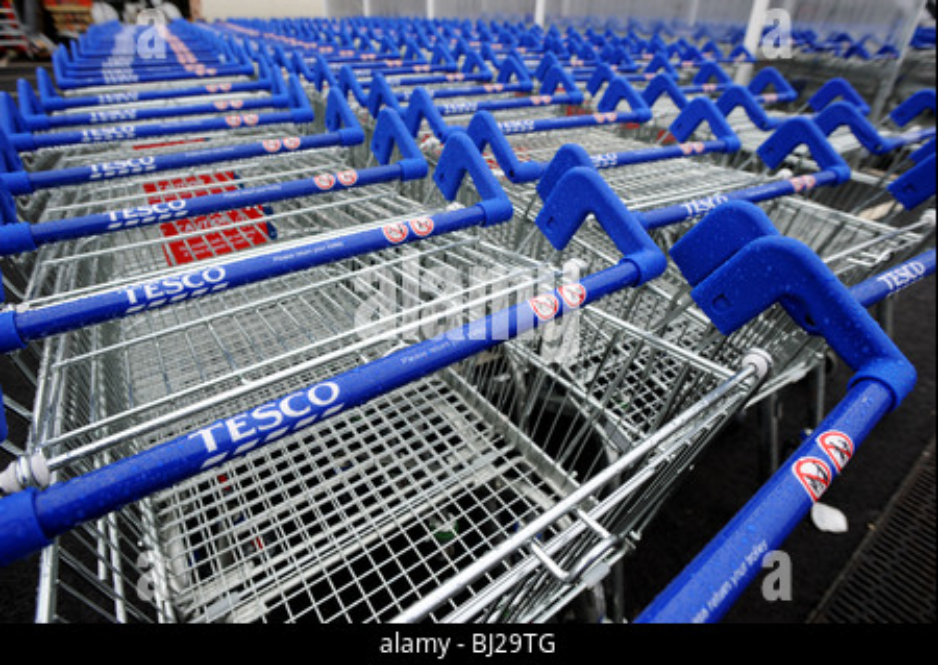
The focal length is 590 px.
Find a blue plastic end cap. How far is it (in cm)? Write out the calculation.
Location: (720, 238)
Edges: (678, 267), (761, 211)
Apparent span = √((761 - 678)² + (267 - 211)²) = 100 px
Real span ≈ 8.3 cm
Depth = focal length × real span / apparent span = 590 × 8.3 / 100 = 49.0 cm
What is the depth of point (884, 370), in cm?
40.2
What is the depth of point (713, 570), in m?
0.322
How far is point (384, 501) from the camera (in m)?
0.560
